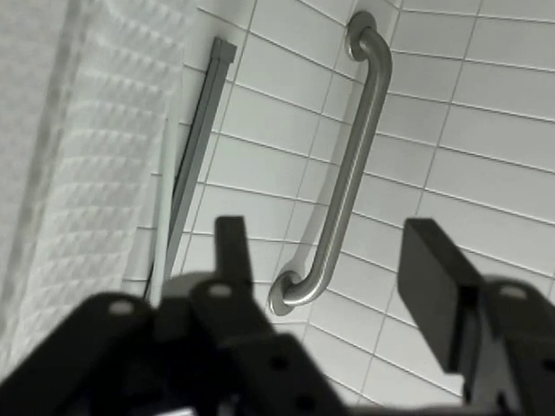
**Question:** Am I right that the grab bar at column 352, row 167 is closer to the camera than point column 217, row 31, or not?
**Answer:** No

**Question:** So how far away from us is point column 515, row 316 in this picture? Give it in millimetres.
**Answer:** About 124 millimetres

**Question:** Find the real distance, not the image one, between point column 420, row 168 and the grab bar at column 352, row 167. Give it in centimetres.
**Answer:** About 11.4 centimetres

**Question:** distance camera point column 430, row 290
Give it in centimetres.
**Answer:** About 15.4 centimetres

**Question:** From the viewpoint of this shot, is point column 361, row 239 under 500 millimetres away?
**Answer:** No

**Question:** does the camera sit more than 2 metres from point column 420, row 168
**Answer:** No

